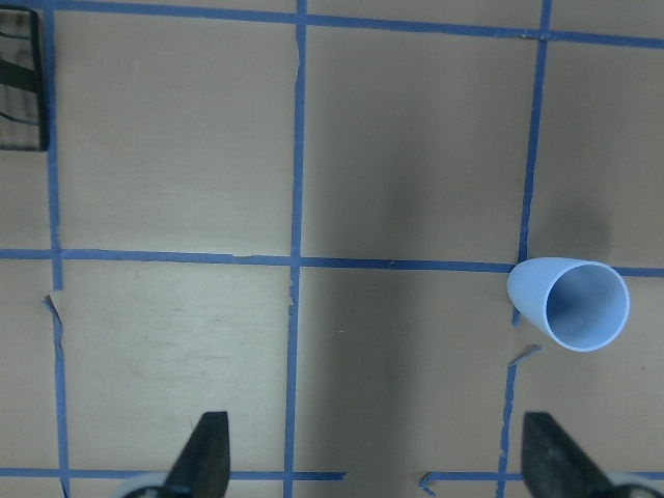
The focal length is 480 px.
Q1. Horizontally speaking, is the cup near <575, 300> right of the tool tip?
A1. yes

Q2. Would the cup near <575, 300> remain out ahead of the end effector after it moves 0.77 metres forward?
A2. no

